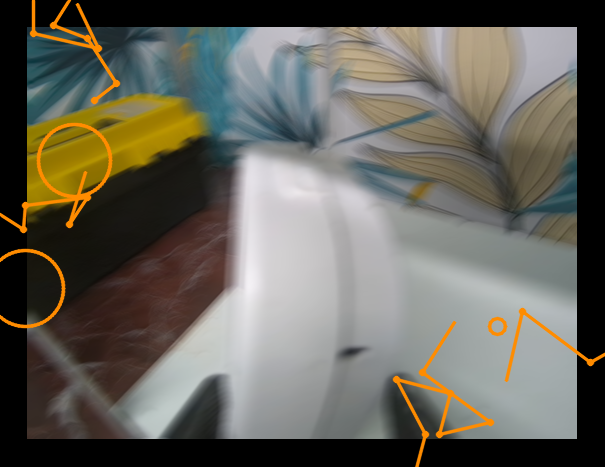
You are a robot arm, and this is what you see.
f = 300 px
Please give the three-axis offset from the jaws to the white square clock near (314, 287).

Right 0.2 cm / up 4.3 cm / back 0.6 cm.

